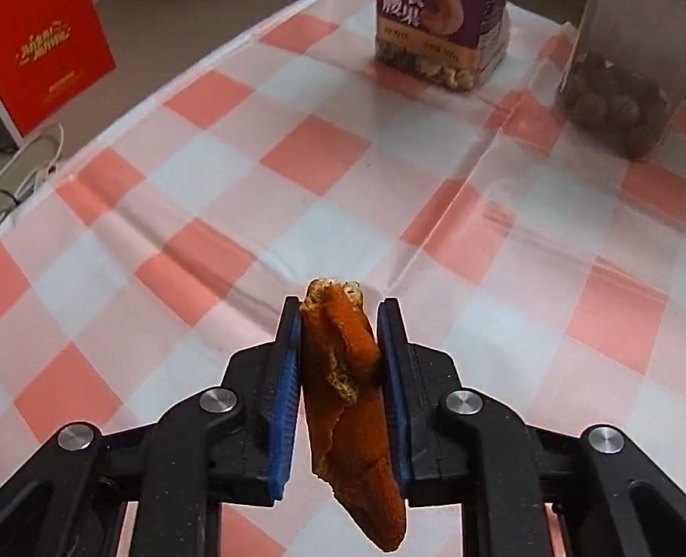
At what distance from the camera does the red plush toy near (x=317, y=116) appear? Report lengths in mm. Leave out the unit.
red plush toy not found

Tell me the distance between the camera and the orange-and-white checked tablecloth near (x=608, y=235). Report lengths in mm. Leave out the unit.
259

